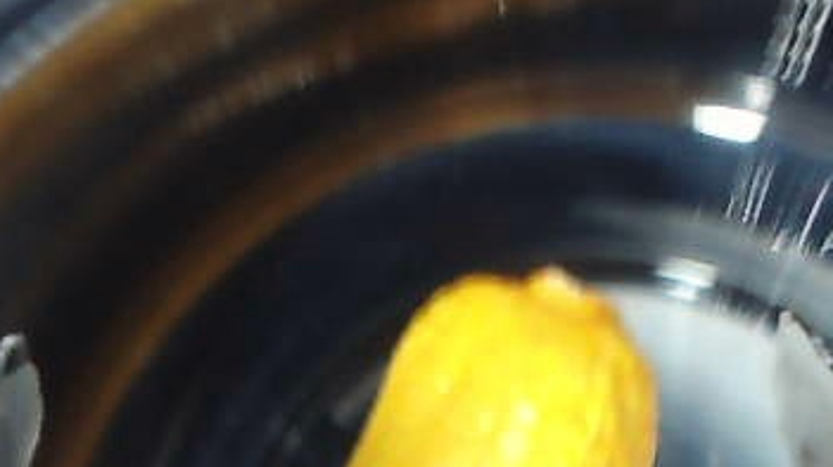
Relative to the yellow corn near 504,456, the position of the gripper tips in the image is higher.
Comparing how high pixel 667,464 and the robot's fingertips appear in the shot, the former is lower.
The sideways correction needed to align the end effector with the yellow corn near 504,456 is 0.5 in right.
